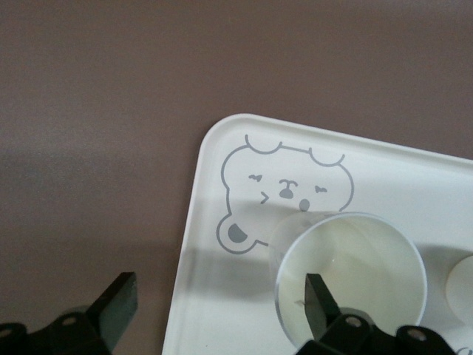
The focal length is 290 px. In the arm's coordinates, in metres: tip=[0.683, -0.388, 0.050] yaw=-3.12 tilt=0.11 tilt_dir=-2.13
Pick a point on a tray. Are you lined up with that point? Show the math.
Tray: pixel (264, 169)
Where the gripper would land: (221, 263)
Gap right in the picture ≈ 0.035 m
Gap up in the picture ≈ 0.070 m
Picture right, in the arm's axes = (cos(yaw), sin(yaw)) = (cos(-3.12), sin(-3.12)) = (-1.000, -0.022)
Picture up, in the arm's axes = (-sin(yaw), cos(yaw)) = (0.022, -1.000)
Move = gap right × picture right + gap up × picture up = 0.035 × (-1.000, -0.022) + 0.070 × (0.022, -1.000) = (-0.033, -0.071) m
Target = tip + move = (0.683, -0.388) + (-0.033, -0.071) = (0.650, -0.459) m
Distance to move = √((-0.033)² + (-0.071)²) = 0.078 m
Lined up (within 0.02 m)? 0.078 ≥ 0.02, so no
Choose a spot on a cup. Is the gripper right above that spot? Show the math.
Cup: pixel (370, 266)
Where the gripper would land: (221, 263)
Gap right in the picture ≈ 0.103 m
Gap up in the picture ≈ 0.002 m
Picture right, in the arm's axes = (cos(yaw), sin(yaw)) = (cos(-3.12), sin(-3.12)) = (-1.000, -0.022)
Picture up, in the arm's axes = (-sin(yaw), cos(yaw)) = (0.022, -1.000)
Move = gap right × picture right + gap up × picture up = 0.103 × (-1.000, -0.022) + 0.002 × (0.022, -1.000) = (-0.103, -0.004) m
Target = tip + move = (0.683, -0.388) + (-0.103, -0.004) = (0.580, -0.392) m
Distance to move = √((-0.103)² + (-0.004)²) = 0.103 m
Lined up (within 0.02 m)? 0.103 ≥ 0.02, so no
